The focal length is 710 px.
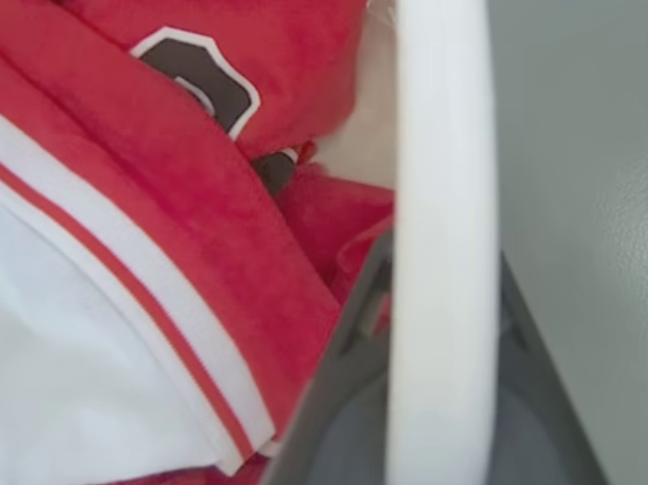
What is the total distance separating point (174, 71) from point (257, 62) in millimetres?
23

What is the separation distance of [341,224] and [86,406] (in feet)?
0.269

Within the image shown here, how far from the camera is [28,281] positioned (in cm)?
18.8

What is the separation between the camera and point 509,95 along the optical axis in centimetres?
21.5

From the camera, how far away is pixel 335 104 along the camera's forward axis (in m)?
0.206

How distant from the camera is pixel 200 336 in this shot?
0.593 ft

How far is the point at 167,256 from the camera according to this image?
0.181 metres

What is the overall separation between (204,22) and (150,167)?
4.2cm

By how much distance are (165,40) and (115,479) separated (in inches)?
4.59

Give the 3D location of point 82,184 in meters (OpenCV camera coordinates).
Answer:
(-0.060, -0.015, 0.185)

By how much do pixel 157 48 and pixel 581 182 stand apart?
0.425ft

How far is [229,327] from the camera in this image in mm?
183

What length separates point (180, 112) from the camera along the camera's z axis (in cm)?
19.0

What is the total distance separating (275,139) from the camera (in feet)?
0.663

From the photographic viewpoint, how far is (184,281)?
181 millimetres

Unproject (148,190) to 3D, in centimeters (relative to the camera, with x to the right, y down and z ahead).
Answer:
(-4.5, -1.4, 18.9)

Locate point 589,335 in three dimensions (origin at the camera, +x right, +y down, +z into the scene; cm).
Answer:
(8.1, 2.8, 21.0)
